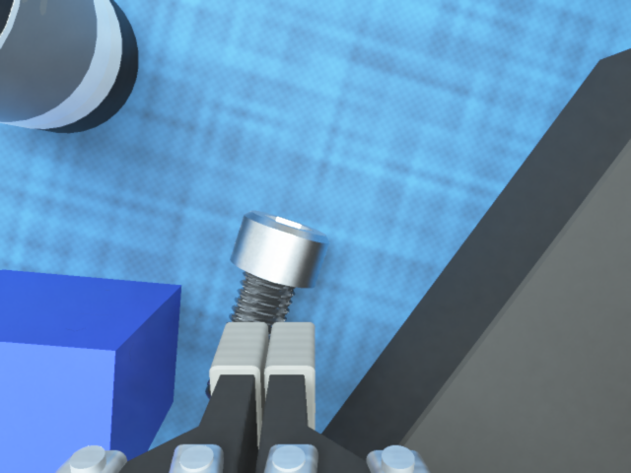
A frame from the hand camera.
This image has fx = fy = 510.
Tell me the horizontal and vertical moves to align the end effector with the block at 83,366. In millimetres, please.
34 mm to the left, 12 mm up
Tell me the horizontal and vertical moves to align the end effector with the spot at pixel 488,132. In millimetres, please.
62 mm to the right, 47 mm up
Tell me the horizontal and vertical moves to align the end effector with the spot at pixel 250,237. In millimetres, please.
7 mm to the left, 23 mm up
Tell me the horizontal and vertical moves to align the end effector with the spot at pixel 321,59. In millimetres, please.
12 mm to the right, 67 mm up
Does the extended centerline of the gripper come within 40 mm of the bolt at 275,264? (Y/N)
Y
